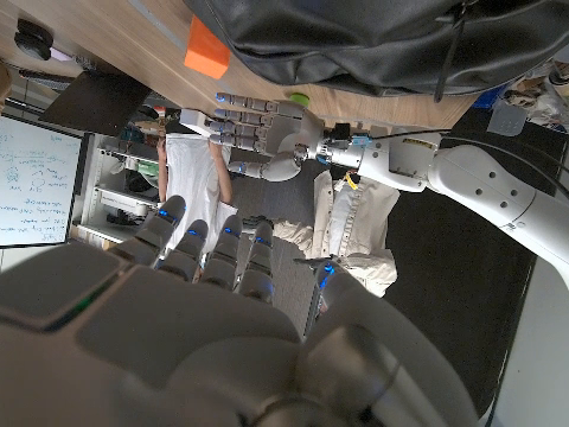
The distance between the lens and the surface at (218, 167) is 171.1 centimetres.
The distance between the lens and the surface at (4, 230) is 149.2 centimetres.
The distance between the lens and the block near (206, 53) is 33.9 centimetres.
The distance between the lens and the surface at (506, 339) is 153.3 centimetres.
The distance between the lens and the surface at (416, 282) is 168.8 centimetres.
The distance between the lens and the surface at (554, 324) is 129.0 centimetres.
